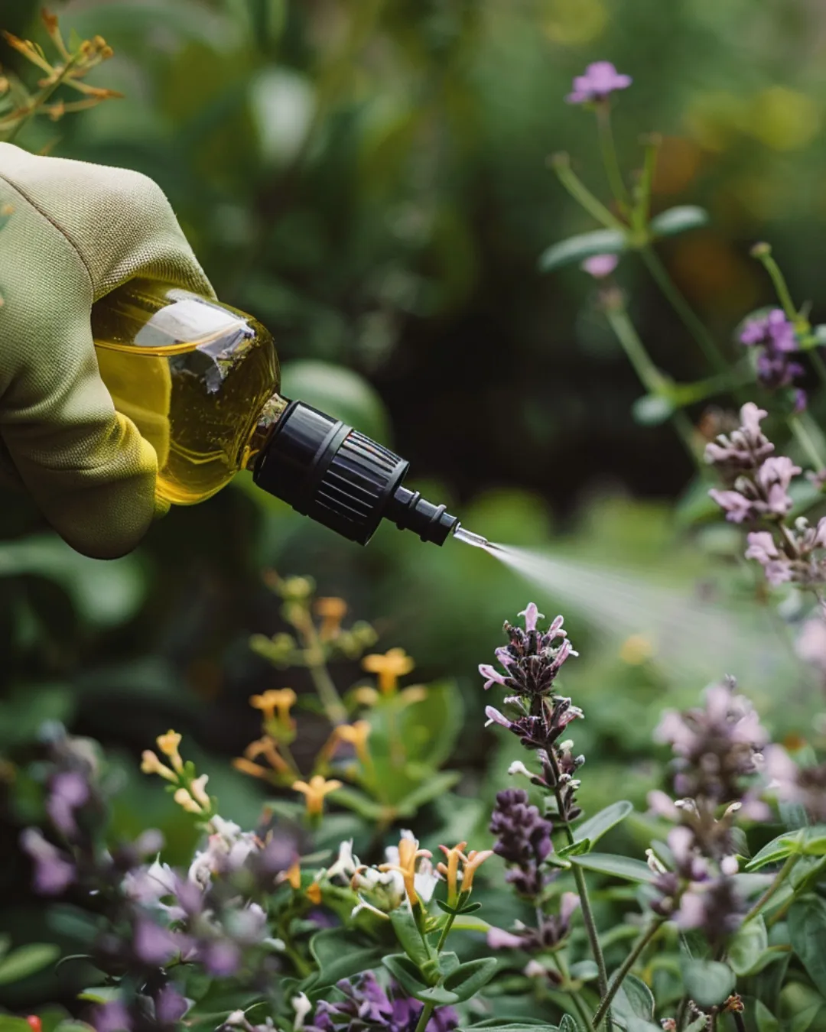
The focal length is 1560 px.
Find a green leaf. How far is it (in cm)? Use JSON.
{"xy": [338, 395], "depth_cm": 56.1}
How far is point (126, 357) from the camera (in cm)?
41.0
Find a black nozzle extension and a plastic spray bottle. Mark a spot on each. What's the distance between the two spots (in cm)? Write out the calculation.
Black nozzle extension: at (344, 478), depth ~ 39.3 cm
Plastic spray bottle: at (244, 416), depth ~ 40.9 cm
Gap across the image ~ 3.2 cm
Depth gap = 40.9 - 39.3 = 1.6 cm
Distance = sqrt(gap across the image**2 + depth gap**2) = sqrt(3.2**2 + 1.6**2) = 3.6 cm
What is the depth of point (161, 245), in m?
0.40
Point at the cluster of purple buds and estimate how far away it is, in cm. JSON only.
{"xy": [521, 840], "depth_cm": 34.7}
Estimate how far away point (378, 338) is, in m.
0.77
